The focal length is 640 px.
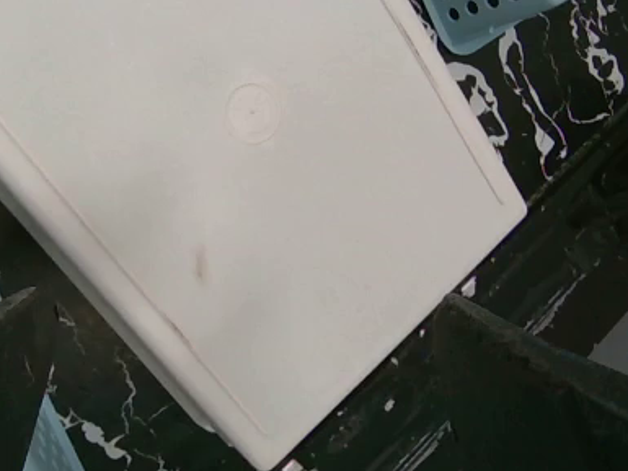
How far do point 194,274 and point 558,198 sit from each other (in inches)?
11.95

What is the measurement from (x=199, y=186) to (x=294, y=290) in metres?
0.063

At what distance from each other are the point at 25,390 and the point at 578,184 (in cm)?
43.1

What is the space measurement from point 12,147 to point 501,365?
19.1 centimetres

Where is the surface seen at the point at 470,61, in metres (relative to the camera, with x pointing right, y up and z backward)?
(0.100, 0.112, -0.419)

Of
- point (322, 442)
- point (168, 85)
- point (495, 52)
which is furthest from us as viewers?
point (495, 52)

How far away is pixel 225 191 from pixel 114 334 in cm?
12.1

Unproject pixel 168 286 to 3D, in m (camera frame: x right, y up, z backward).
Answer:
(-0.059, -0.021, -0.257)

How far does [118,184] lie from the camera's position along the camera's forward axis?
24.5cm

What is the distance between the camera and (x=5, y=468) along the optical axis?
4.50 inches

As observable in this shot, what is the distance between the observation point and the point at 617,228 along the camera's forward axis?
0.493 m

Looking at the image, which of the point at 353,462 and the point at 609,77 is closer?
the point at 353,462

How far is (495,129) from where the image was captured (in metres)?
0.433

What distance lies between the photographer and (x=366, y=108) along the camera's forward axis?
0.954ft

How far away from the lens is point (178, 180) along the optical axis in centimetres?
25.5

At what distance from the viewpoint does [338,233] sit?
290mm

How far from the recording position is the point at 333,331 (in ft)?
0.963

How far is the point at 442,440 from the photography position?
0.438 metres

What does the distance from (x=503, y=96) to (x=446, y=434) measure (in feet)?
0.745

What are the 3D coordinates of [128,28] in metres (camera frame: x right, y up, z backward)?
(-0.072, 0.080, -0.240)

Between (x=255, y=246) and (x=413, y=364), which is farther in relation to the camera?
(x=413, y=364)

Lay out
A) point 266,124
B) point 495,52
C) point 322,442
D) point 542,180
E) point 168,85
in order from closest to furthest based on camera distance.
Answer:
point 168,85 < point 266,124 < point 322,442 < point 495,52 < point 542,180
